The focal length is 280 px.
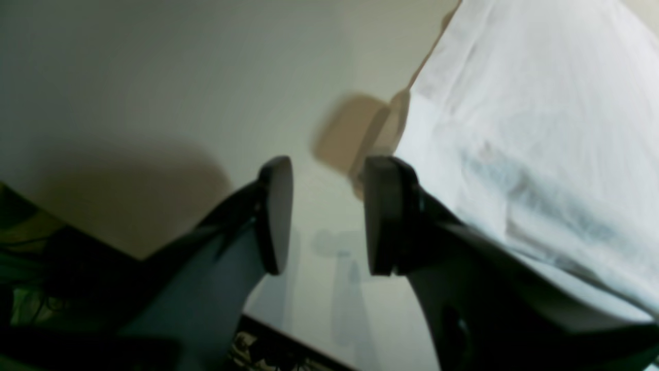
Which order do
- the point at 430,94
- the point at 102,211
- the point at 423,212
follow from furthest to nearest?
the point at 430,94 > the point at 102,211 > the point at 423,212

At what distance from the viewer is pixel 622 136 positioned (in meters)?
0.257

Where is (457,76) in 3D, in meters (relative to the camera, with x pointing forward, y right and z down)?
(0.243, 0.107, -0.098)

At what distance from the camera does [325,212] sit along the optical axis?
195 millimetres

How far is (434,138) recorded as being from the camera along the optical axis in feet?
0.725

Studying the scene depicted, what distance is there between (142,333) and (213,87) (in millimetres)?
192

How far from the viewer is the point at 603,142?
0.825ft

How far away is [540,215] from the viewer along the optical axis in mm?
223

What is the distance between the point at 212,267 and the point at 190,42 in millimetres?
208

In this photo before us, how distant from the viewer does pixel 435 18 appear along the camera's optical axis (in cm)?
26.1

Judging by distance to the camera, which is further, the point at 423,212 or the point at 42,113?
the point at 42,113

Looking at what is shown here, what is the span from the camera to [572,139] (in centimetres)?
24.7

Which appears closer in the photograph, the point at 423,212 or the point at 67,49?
the point at 423,212

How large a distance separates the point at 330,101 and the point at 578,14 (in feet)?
1.014

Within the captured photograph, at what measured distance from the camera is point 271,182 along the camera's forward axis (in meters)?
0.095

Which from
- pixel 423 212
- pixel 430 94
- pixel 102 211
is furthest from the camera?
pixel 430 94

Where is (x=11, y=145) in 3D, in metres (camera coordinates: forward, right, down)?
(0.177, -0.211, -0.028)

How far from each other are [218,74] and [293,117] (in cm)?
6.4

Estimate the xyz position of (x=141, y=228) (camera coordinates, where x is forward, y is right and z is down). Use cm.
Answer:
(16.9, -11.7, 2.4)

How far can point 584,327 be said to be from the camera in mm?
43

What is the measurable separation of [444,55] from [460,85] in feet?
0.106

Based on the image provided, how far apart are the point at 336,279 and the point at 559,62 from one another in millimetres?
300
